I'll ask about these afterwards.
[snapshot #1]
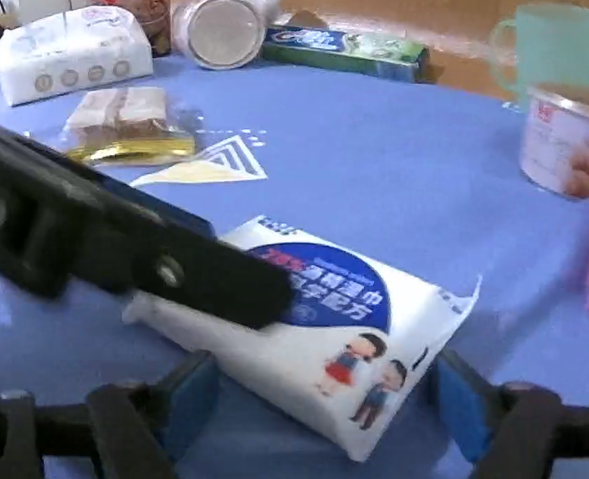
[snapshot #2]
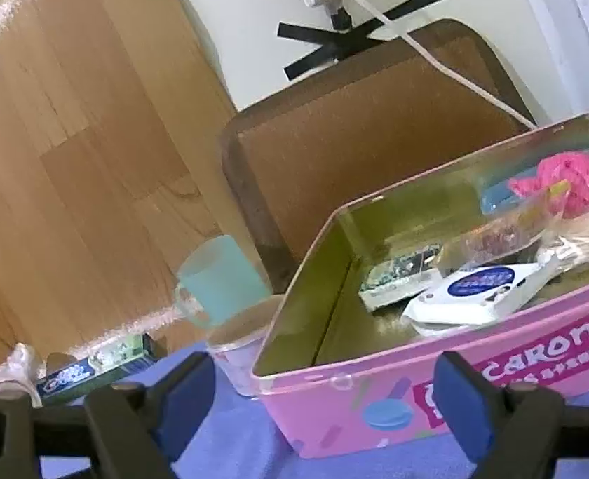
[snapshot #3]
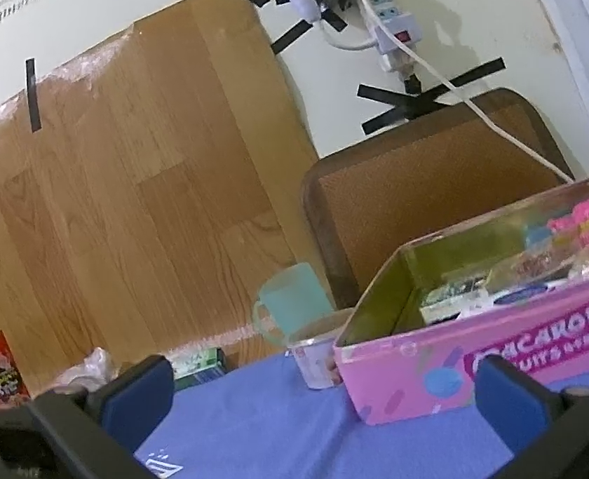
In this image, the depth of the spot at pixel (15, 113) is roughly 0.766 meters.
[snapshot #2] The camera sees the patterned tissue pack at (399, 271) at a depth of 0.433 meters.
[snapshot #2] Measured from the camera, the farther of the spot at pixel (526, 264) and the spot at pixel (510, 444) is the spot at pixel (526, 264).
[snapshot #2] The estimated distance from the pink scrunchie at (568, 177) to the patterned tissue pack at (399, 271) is 0.164 meters.
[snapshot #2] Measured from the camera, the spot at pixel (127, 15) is 0.579 meters away.
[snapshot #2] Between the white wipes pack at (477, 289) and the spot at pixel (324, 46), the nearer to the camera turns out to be the white wipes pack at (477, 289).
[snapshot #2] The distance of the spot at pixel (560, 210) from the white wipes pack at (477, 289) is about 0.101 meters.
